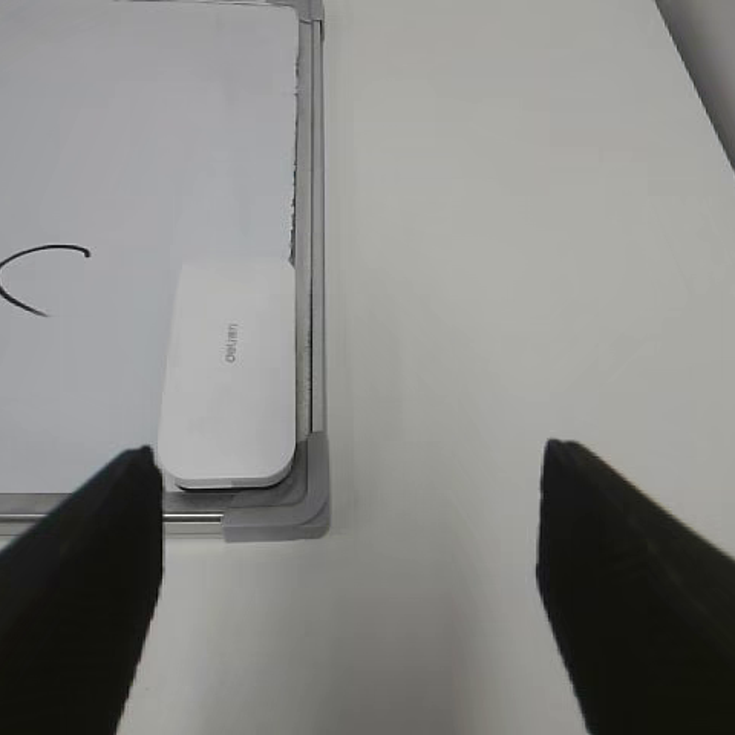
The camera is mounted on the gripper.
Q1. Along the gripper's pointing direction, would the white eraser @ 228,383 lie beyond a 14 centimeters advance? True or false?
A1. true

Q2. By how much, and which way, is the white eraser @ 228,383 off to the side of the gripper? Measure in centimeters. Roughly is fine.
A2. left by 5 centimeters

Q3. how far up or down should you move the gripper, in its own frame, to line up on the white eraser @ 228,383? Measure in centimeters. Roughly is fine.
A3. down by 9 centimeters

